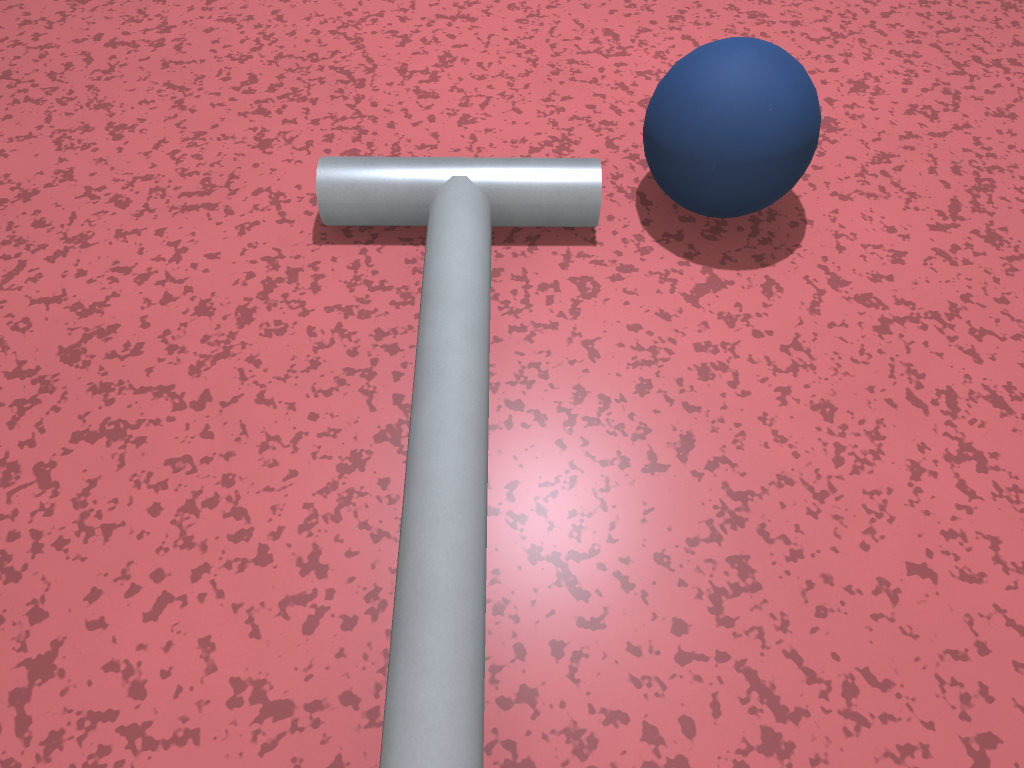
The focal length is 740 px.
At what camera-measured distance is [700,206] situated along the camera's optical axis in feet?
0.941

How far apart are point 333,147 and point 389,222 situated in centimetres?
6.7

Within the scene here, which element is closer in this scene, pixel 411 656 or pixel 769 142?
pixel 411 656

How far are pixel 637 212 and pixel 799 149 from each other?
69 millimetres

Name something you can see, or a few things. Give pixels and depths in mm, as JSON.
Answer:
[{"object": "ball", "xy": [731, 127], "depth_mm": 260}]

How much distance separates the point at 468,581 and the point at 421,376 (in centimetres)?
6.9

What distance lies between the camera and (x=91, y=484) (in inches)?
9.26

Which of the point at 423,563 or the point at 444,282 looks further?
the point at 444,282

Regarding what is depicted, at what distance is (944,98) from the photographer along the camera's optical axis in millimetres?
362

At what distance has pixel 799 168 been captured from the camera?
274 millimetres

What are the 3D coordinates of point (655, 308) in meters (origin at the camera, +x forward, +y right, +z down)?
(0.281, 0.055, -0.029)

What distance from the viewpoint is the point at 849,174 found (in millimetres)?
328

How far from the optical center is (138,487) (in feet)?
0.770

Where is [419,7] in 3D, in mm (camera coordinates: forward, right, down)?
(406, -51, -207)

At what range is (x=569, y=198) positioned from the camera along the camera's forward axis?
0.940ft

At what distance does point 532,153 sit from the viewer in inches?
13.15

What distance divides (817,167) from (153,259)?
28.5cm

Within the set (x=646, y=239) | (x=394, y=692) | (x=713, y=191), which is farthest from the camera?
(x=646, y=239)
